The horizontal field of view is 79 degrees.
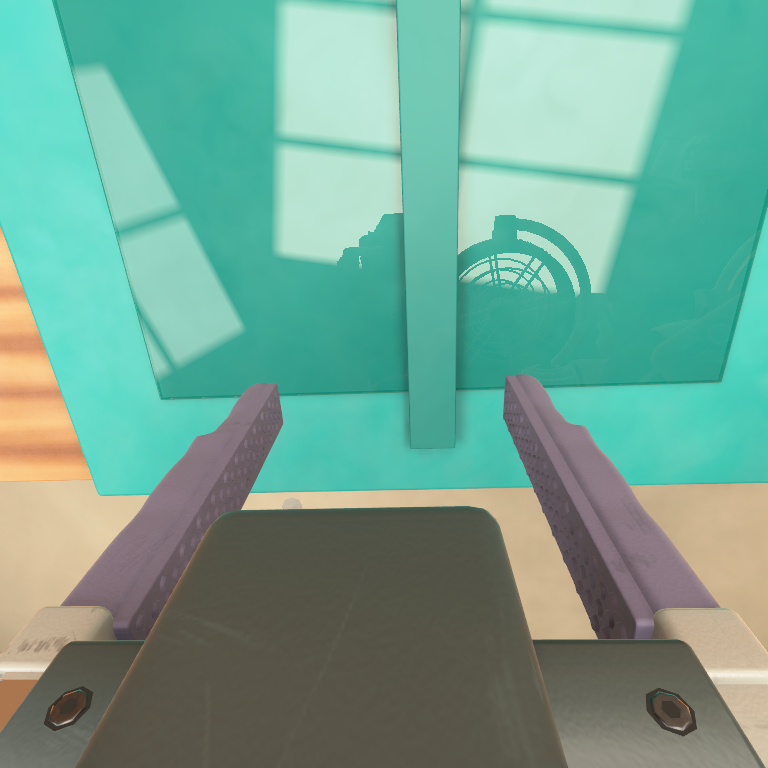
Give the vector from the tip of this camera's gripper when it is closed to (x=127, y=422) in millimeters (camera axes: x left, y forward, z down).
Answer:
(179, 149, 21)

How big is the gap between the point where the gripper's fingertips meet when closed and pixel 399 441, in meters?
0.151

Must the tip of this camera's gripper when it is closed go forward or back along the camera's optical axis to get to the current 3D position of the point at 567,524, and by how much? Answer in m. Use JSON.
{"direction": "back", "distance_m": 0.068}

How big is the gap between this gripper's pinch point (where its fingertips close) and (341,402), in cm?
14.1

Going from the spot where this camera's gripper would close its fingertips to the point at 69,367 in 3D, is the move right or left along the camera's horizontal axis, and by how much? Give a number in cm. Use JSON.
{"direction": "left", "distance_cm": 20.8}

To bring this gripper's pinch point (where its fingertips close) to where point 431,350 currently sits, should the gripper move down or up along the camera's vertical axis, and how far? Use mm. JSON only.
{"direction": "up", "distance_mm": 26}

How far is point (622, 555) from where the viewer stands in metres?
0.083

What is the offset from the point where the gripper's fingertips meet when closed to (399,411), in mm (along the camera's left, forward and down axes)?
(-8, 138, 12)

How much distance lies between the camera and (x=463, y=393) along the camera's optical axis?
0.983ft

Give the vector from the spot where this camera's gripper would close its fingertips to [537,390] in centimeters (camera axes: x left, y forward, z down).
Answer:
(-4.7, -2.0, -0.4)

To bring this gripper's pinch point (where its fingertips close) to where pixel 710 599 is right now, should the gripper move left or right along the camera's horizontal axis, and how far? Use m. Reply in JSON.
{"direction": "right", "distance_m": 0.050}

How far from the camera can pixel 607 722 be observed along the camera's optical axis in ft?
0.161

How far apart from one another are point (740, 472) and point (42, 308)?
18.47 inches

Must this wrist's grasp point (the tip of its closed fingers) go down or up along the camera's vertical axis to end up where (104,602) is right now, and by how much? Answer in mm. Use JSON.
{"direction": "down", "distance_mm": 32}

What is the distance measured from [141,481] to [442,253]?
0.874 feet

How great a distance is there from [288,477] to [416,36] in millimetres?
271

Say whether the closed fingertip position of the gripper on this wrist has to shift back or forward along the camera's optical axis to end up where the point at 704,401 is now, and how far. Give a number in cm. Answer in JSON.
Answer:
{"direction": "forward", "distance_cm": 12.7}

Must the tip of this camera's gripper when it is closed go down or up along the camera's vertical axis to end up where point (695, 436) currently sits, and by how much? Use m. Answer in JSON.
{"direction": "down", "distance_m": 0.029}

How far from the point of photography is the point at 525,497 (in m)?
1.259

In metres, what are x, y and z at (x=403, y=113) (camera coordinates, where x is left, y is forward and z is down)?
(-0.010, 0.231, -0.135)
